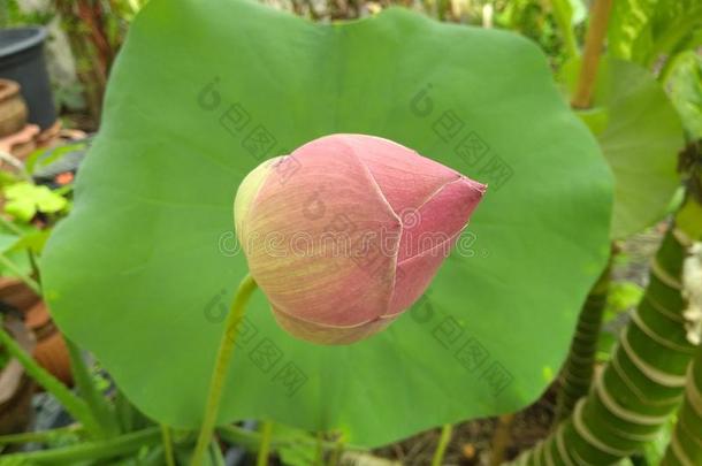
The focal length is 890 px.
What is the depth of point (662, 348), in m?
0.61
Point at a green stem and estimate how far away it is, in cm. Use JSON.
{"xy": [582, 350], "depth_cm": 78.7}
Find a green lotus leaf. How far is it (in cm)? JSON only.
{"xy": [634, 140], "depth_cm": 74.4}
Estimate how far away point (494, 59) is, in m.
0.64
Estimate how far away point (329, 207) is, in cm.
44.0
